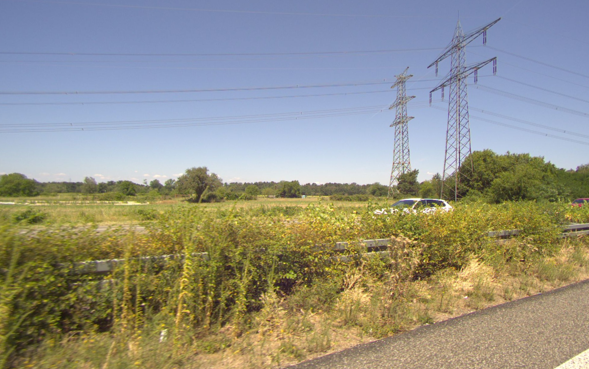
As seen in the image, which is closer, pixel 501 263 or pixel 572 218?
pixel 501 263

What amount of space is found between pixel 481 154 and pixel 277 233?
84089 mm

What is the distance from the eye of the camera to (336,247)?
170 inches

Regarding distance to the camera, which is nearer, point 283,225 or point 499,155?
point 283,225

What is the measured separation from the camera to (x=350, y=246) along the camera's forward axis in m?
4.50

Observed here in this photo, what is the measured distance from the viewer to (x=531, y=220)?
6.80 m

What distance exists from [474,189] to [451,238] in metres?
73.9

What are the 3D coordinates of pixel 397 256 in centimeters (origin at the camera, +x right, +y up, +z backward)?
(152, -102, -463)

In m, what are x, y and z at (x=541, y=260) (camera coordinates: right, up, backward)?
(4.57, -1.35, -5.71)

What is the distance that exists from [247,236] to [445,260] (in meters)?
3.62

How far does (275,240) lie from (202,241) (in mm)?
898

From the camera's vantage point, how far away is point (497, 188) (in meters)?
59.4

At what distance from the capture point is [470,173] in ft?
238

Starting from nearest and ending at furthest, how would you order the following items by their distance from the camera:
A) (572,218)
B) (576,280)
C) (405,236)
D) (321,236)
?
(321,236) → (405,236) → (576,280) → (572,218)

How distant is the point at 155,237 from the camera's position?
12.1ft

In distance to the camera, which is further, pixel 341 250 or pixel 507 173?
pixel 507 173

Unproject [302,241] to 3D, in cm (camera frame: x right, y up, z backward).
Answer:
(10, -68, -391)

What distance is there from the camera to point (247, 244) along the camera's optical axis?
147 inches

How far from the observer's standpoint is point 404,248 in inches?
157

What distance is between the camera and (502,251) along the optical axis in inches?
257

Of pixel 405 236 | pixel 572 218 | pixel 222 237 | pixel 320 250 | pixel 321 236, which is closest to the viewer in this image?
pixel 222 237

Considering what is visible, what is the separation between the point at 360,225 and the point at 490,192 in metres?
71.6

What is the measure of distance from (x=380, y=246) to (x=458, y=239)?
5.19 ft
